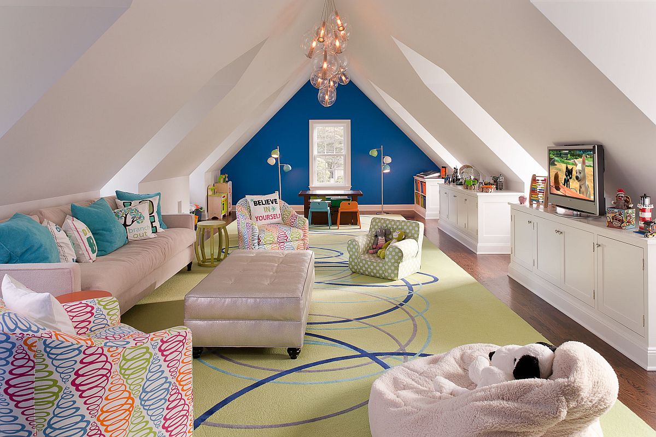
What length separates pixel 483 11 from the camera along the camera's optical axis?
3156 mm

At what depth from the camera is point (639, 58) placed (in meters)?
2.71

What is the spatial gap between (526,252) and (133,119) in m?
3.81

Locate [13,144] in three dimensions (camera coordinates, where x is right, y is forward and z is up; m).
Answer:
(-1.98, 3.16, 0.47)

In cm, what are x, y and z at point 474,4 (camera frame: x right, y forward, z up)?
(92, 316, 135)

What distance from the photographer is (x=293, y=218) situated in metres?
6.31

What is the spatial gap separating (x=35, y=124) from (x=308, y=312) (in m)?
2.13

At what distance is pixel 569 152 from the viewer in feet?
13.3

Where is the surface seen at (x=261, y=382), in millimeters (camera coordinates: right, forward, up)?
(-375, 2832, -925)

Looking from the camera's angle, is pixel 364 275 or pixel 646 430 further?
pixel 364 275

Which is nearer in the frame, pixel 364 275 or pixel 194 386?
pixel 194 386

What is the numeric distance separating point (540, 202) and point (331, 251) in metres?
2.72

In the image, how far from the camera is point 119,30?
272 centimetres

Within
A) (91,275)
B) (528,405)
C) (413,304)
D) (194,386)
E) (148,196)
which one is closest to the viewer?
(528,405)

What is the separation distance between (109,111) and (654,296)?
152 inches

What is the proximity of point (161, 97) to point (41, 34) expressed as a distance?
170 centimetres

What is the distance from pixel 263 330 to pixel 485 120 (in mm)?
4050

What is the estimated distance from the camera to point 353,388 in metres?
2.74

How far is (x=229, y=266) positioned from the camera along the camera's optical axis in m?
3.88

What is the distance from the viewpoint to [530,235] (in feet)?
15.5

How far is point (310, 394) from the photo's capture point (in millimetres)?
2672

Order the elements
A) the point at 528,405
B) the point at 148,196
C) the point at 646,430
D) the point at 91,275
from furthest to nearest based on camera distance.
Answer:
the point at 148,196
the point at 91,275
the point at 646,430
the point at 528,405

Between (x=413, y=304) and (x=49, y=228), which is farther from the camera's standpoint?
(x=413, y=304)
